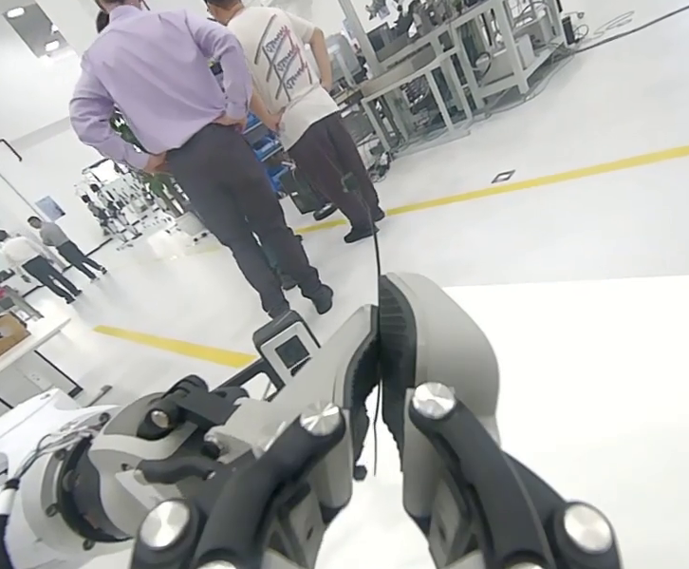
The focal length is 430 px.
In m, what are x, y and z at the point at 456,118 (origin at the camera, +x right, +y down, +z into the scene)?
(1.091, -1.572, 3.984)

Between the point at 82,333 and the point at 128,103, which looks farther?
the point at 82,333

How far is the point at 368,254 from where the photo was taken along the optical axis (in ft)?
9.174

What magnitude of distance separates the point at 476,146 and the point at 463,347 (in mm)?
3509

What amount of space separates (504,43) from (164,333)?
3675 mm

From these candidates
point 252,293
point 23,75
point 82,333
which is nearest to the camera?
point 252,293

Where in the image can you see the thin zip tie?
(378, 251)

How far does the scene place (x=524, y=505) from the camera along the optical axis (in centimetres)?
6.5

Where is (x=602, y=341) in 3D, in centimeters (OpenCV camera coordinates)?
(25.0, 5.5, 38.4)

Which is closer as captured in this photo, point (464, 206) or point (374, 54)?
point (464, 206)

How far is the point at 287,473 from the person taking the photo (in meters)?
0.076

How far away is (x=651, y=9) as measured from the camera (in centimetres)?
354.7

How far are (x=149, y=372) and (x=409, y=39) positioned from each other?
11.629 ft

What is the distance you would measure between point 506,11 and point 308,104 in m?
2.057

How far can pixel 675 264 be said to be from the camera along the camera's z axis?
132.7cm

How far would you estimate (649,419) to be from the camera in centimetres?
29.9

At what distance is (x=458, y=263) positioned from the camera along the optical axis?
2.073m

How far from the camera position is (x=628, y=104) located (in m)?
2.435
